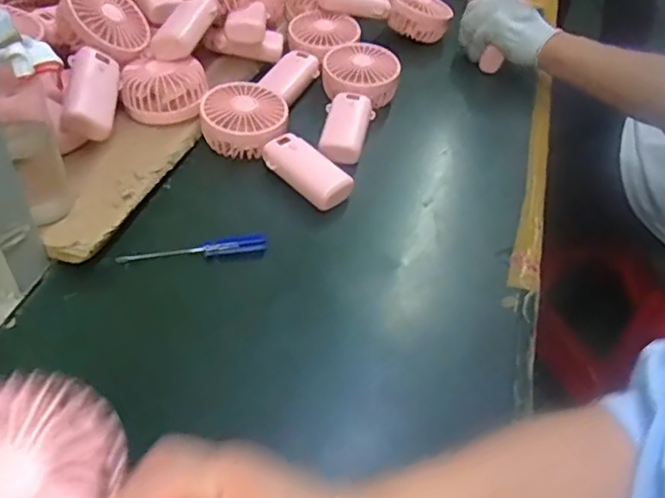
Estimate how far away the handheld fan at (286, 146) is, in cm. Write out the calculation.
Endpoints: (202, 98), (353, 185)
Physical size ~ 17.4 cm
Size in the image = sqrt((353 - 202)**2 + (185 - 98)**2) = 174 px
Focal length ~ 620 px
Distance from the camera = focal length * physical size / size in the image = 620 * 17.4 / 174 = 62.0 cm
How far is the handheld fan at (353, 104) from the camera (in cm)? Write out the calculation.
Endpoints: (359, 41), (354, 164)
Physical size ~ 13.4 cm
Size in the image = sqrt((359 - 354)**2 + (164 - 41)**2) = 123 px
Distance from the camera = focal length * physical size / size in the image = 620 * 13.4 / 123 = 67.5 cm
